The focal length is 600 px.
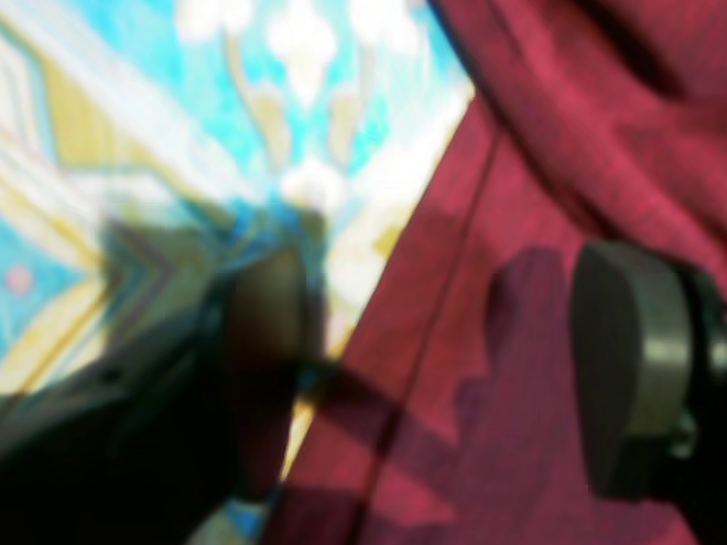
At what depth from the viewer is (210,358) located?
8.3 centimetres

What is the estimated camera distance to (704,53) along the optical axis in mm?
128

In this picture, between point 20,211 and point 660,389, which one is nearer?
point 660,389

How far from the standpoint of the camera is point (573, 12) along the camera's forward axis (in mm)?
129

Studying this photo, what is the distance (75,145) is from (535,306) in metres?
0.092

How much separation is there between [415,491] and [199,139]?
3.19 inches

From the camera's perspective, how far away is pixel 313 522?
0.396 feet

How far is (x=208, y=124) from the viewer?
0.118 meters

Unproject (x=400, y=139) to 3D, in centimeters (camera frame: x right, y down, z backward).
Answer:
(0.8, -2.7, -12.4)

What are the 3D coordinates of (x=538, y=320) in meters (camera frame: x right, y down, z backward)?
(0.038, 0.011, -0.126)

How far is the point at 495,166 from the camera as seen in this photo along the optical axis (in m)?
0.127

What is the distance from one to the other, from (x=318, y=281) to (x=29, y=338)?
51 mm

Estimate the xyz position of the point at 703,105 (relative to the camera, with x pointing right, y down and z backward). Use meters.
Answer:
(0.079, -0.039, -0.132)

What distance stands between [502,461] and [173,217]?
0.271 ft

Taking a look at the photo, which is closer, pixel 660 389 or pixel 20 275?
pixel 660 389

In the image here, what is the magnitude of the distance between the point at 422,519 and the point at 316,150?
0.079m

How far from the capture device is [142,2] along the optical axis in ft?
0.382

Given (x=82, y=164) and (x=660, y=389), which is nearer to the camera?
(x=660, y=389)

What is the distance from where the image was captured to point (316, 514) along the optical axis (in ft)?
0.397

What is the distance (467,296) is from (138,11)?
0.260ft

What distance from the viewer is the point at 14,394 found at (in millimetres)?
114
